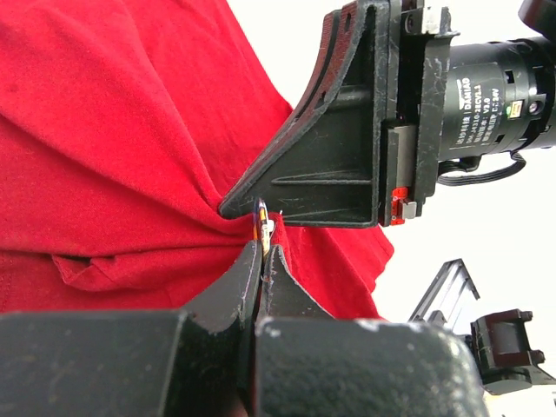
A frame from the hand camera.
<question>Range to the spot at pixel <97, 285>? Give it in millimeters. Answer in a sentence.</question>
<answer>In camera coordinates, the spot at pixel <97, 285> has a depth of 196 mm.</answer>
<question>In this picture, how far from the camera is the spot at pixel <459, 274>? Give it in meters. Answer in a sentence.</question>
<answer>The spot at pixel <459, 274> sits 0.710 m from the camera.</answer>
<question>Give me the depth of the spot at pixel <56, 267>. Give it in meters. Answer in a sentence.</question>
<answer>The spot at pixel <56, 267> has a depth from the camera of 0.197 m.</answer>
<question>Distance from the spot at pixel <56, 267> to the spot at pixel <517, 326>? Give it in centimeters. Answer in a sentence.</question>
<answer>In the real scene, the spot at pixel <517, 326> and the spot at pixel <56, 267> are separated by 46.4 cm, point to point.</answer>
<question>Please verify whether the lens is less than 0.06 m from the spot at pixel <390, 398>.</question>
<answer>yes</answer>
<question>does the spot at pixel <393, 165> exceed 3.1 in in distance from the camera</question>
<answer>yes</answer>
